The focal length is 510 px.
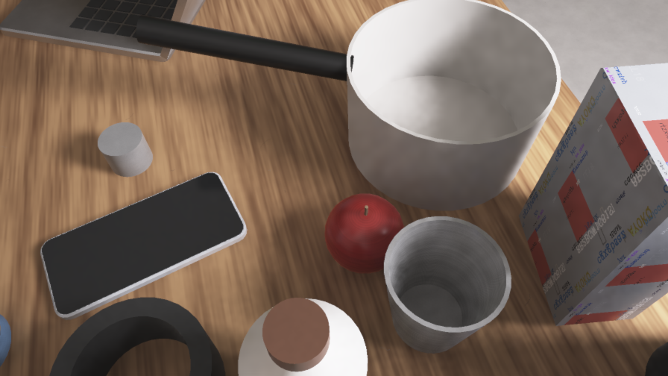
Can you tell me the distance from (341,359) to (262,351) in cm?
3.8

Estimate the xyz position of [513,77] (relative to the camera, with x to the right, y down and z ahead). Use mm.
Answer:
(167, -103, 478)

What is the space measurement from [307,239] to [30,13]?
43.3 centimetres

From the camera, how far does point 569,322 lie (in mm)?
384

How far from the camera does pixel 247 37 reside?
0.411 m

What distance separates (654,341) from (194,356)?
33.2cm

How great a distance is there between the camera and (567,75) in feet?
4.841

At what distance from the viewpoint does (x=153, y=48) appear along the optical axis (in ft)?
1.805

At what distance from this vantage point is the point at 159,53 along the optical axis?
546mm

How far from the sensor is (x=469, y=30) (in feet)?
1.576

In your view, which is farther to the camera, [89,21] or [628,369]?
[89,21]

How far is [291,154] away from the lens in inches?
19.04

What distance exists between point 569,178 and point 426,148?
0.325 feet

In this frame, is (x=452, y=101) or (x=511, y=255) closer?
(x=511, y=255)

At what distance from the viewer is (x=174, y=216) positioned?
1.434 feet

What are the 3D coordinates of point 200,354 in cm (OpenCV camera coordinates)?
(-8.6, 10.8, 33.2)

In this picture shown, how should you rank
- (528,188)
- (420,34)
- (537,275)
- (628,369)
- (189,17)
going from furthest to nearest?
(189,17), (420,34), (528,188), (537,275), (628,369)
